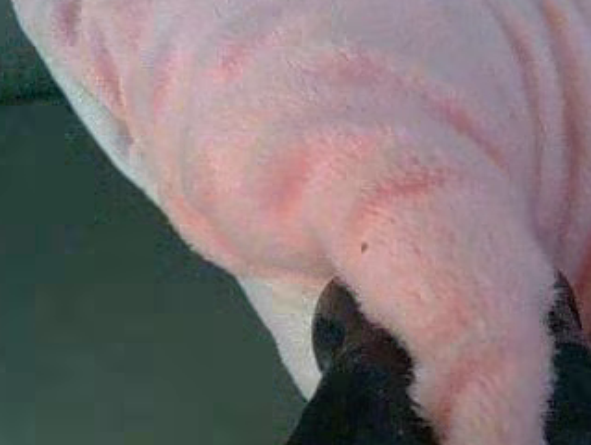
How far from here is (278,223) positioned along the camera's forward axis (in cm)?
9.0

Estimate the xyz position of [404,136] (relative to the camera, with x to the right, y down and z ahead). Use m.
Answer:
(0.012, -0.009, 0.080)

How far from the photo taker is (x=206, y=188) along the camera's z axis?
103 millimetres

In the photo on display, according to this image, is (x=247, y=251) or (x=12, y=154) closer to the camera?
(x=247, y=251)

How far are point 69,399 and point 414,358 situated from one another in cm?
33.8

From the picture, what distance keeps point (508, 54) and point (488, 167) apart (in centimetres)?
4.6

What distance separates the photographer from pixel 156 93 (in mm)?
124

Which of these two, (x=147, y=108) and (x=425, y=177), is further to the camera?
(x=147, y=108)

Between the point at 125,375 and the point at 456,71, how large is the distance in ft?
1.007

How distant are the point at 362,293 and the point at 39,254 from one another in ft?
1.285

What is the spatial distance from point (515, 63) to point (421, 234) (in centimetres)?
6.1

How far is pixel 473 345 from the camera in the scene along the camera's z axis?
0.063 metres

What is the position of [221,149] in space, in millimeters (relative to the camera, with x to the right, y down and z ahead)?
(-9, -9, 101)

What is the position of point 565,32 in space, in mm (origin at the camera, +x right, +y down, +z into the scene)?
(45, -32, 123)

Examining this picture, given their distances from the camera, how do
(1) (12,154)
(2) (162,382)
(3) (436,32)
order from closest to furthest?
(3) (436,32) < (2) (162,382) < (1) (12,154)

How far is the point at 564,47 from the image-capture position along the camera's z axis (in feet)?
0.399

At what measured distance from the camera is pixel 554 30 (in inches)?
4.87

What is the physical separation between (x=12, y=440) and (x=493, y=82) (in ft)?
1.060

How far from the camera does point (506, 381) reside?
0.061m

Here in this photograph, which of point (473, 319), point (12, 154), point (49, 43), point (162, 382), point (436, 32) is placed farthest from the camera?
point (12, 154)

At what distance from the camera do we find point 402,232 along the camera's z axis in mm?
70

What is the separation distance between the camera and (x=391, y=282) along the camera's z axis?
6.9cm

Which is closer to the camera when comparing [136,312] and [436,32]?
[436,32]
